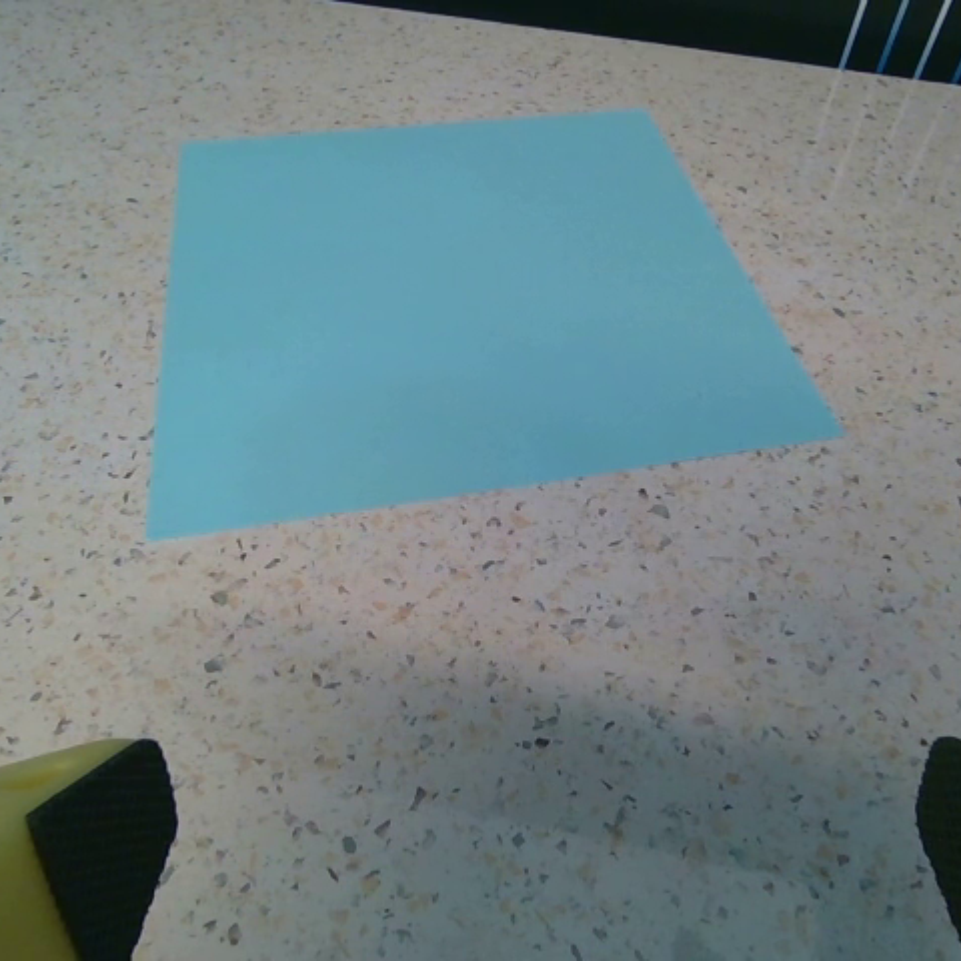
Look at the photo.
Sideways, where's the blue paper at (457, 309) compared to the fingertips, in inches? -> Left 1.0 in
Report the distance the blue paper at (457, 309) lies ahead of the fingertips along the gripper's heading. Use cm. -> 18.2 cm
